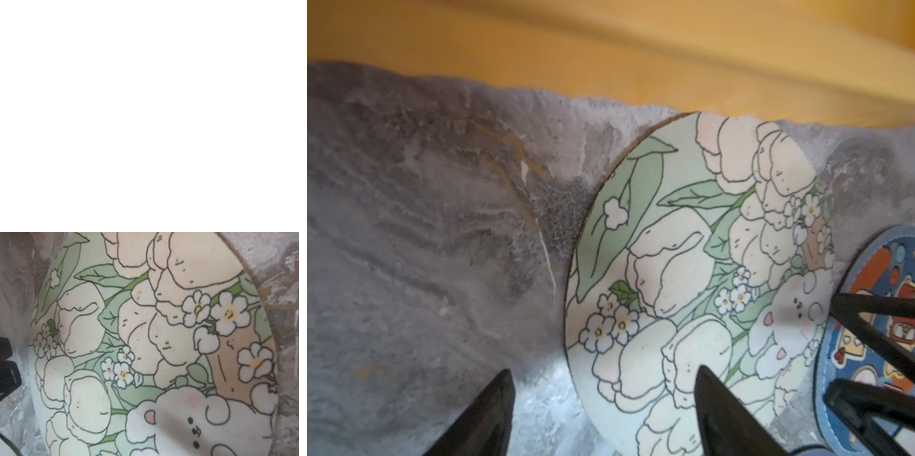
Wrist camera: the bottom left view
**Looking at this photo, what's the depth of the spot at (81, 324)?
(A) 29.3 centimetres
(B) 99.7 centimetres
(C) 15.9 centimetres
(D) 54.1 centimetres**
(C) 15.9 centimetres

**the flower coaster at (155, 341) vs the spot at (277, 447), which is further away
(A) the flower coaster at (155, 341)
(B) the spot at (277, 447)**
(A) the flower coaster at (155, 341)

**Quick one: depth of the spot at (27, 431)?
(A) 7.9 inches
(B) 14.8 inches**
(A) 7.9 inches

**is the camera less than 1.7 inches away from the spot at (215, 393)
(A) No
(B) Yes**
(A) No

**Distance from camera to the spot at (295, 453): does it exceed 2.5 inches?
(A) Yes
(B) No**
(A) Yes

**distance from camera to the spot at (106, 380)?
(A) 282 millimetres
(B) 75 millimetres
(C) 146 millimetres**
(C) 146 millimetres

